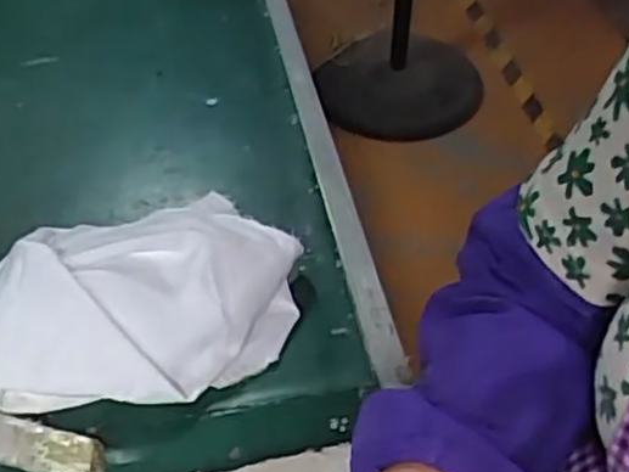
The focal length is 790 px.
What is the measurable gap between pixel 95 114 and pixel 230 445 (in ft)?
1.093

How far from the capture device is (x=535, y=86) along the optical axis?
1.984 meters

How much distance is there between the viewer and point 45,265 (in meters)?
0.466

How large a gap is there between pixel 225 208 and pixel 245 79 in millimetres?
210

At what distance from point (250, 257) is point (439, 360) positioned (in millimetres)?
161

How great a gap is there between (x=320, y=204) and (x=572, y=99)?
1512 millimetres

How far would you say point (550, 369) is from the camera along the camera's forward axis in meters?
0.353

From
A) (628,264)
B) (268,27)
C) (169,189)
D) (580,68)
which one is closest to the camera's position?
(628,264)

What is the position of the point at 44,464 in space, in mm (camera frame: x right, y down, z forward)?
(-148, 125, 428)

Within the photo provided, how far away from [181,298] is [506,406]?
0.698 ft

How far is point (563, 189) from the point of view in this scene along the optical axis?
0.358 m

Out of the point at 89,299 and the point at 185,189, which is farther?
the point at 185,189

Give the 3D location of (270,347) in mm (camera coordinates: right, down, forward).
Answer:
(-27, 69, 491)

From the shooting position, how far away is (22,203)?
0.578 meters

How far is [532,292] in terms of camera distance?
376mm

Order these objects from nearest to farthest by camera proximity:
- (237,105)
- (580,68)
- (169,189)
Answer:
(169,189), (237,105), (580,68)

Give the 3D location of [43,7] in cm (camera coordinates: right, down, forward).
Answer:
(-26.8, -22.6, 77.8)

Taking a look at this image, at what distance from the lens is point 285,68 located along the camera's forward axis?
703 millimetres

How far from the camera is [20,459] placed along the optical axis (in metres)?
0.433

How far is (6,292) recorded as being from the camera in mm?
462

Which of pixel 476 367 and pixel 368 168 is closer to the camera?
pixel 476 367

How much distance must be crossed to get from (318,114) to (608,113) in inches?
13.15

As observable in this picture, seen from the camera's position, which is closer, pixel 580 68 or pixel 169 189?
pixel 169 189
